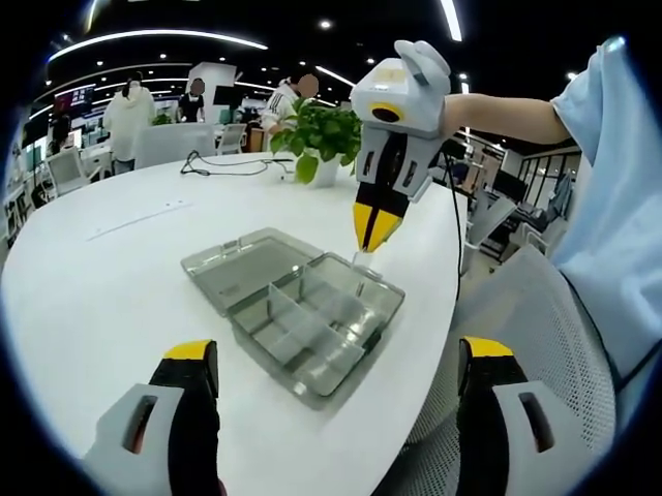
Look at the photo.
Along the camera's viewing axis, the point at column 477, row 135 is 425 cm out.
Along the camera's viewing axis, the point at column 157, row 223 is 33 cm out.
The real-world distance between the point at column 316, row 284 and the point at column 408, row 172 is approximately 18 cm.
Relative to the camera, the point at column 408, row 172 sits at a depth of 19 cm.
